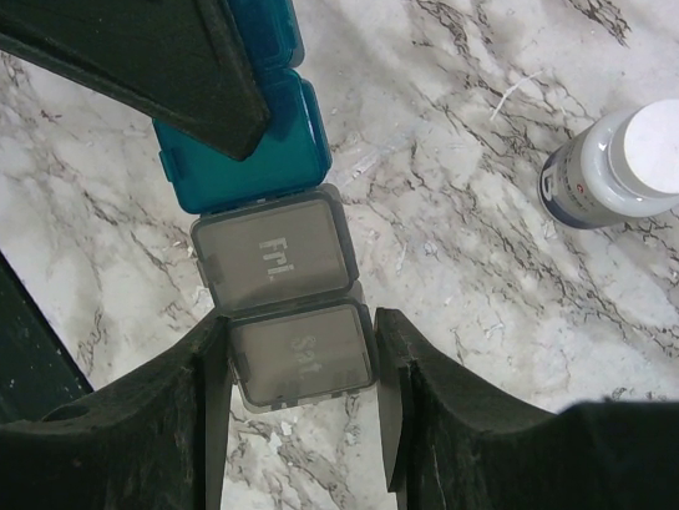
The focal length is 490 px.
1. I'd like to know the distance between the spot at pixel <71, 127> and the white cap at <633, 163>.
Roughly 30.8 centimeters in a straight line.
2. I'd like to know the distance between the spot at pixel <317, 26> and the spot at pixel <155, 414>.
Roughly 27.6 centimeters in a straight line.
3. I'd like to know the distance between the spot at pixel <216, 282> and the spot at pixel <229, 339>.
Roughly 1.6 centimeters in a straight line.
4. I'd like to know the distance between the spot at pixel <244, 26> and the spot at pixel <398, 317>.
Roughly 8.2 centimeters in a straight line.
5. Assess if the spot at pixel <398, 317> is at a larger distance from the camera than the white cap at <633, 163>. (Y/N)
N.
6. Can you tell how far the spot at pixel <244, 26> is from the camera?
Looks like 11.7 centimeters.
